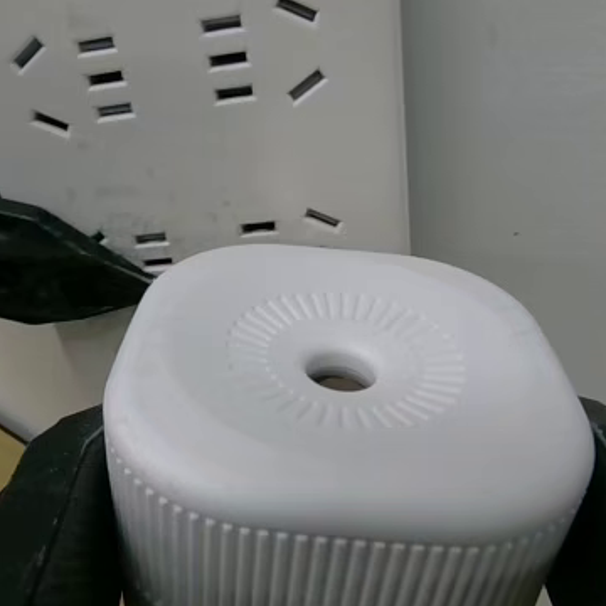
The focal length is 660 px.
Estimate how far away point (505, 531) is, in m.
0.065
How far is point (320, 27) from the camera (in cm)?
11.9
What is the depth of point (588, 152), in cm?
15.1
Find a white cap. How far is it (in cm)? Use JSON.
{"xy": [339, 552], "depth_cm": 6.4}
